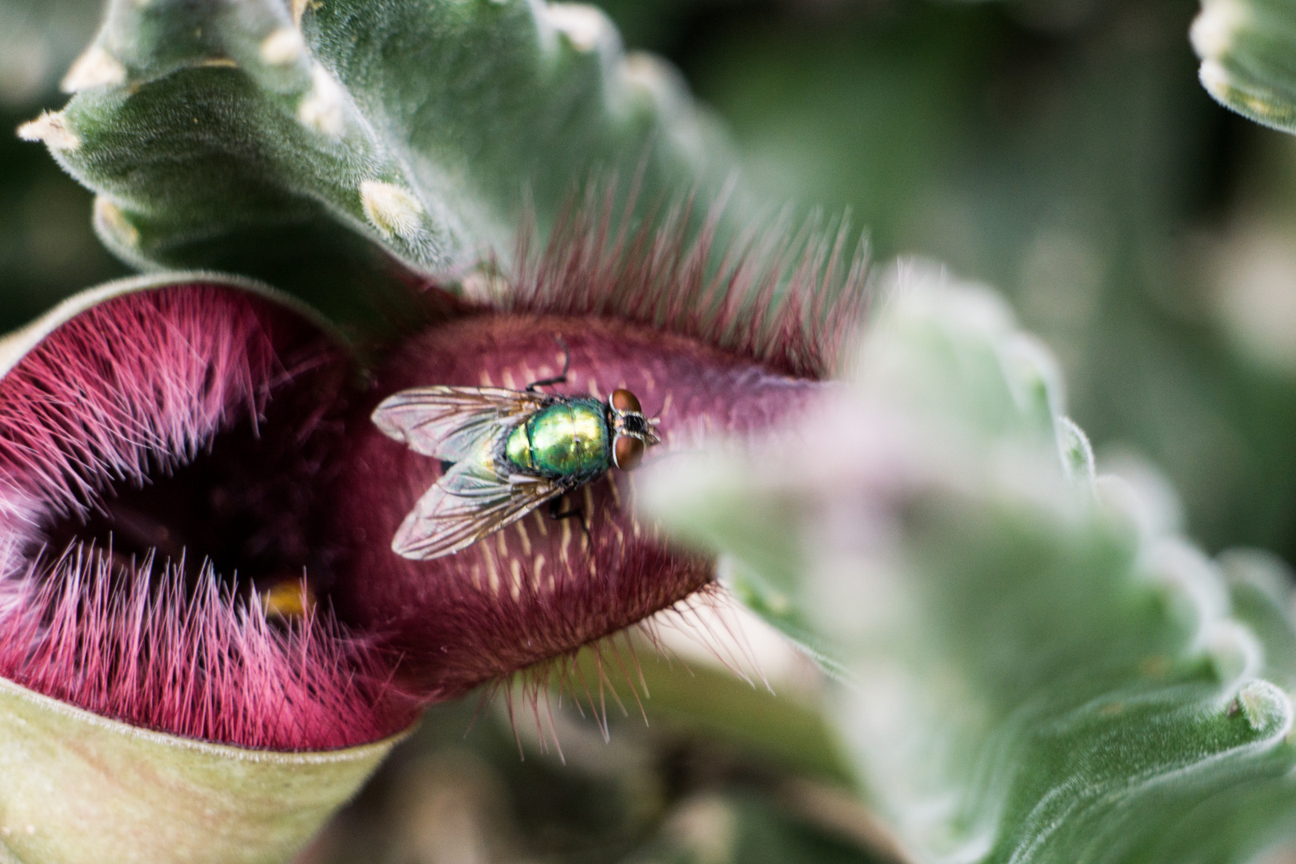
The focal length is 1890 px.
<question>how far apart the maroon flower @ x=610, y=346 and the green bottle fly @ x=562, y=441</question>
<answer>About 0.6 centimeters.</answer>
<question>What distance separates point x=130, y=30 from the camera?</question>
<answer>About 6.5 centimeters.</answer>
<question>Could you estimate how far the green bottle fly is from the camera?</question>
<answer>About 6.8 centimeters.</answer>
<question>What's the range from the camera to the maroon flower @ x=610, y=346?</question>
<answer>About 7.2 centimeters.</answer>
<question>What's the distance from my viewpoint to point x=437, y=526?</question>
<answer>About 6.8 centimeters.</answer>
<question>Estimate how far from the lens point x=75, y=476 is.</question>
<answer>About 6.8 centimeters.</answer>
